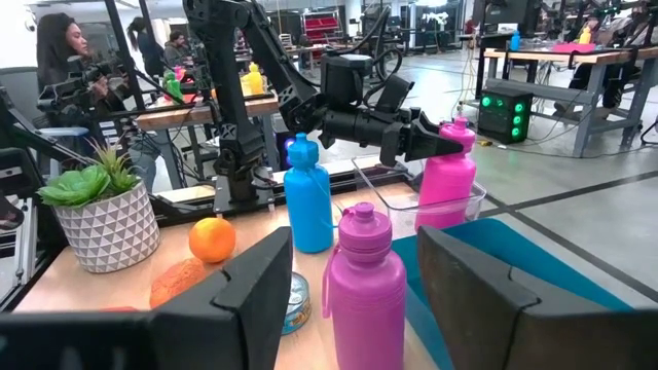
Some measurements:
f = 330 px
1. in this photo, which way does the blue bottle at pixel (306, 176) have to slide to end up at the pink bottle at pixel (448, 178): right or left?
Right.
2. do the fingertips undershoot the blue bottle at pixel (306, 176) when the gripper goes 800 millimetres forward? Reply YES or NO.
NO.
